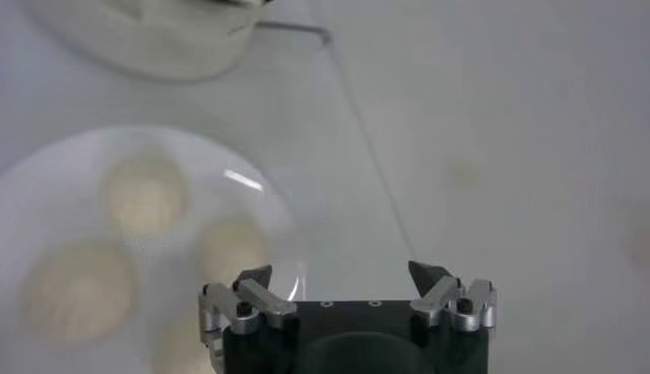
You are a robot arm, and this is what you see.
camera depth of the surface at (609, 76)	38.6 centimeters
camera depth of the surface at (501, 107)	47.1 centimeters
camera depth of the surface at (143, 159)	36.2 centimeters
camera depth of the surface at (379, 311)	15.8 centimeters
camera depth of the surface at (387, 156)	61.5 centimeters
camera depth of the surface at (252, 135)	48.5 centimeters
